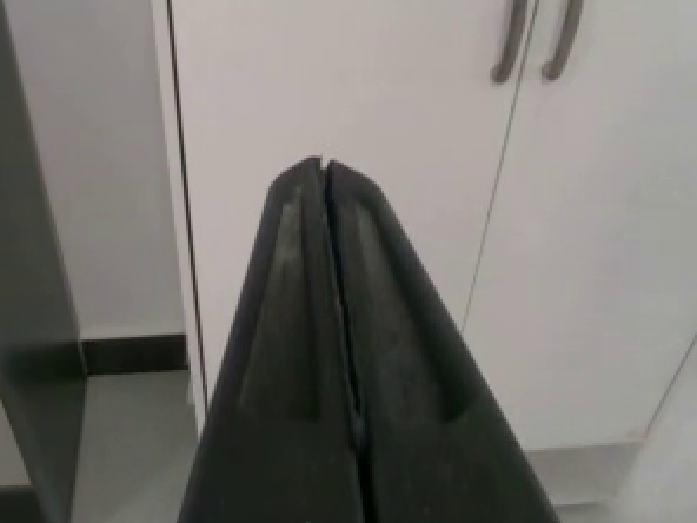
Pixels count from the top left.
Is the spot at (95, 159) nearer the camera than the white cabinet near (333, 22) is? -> No
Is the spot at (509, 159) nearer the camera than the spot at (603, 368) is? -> Yes
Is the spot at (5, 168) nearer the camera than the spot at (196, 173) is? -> No
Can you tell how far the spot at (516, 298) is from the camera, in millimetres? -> 704 millimeters
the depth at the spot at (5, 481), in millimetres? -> 769 millimeters
